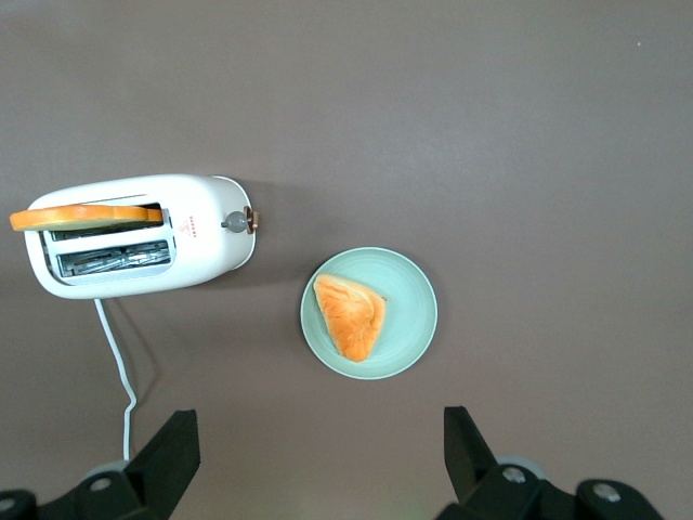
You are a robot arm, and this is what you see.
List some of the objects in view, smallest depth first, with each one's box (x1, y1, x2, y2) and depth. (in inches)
bread slice: [10, 205, 162, 231], 15.4 in
white toaster: [25, 174, 258, 299], 18.1 in
bread slice: [313, 274, 385, 362], 23.1 in
light green plate: [301, 247, 437, 379], 24.7 in

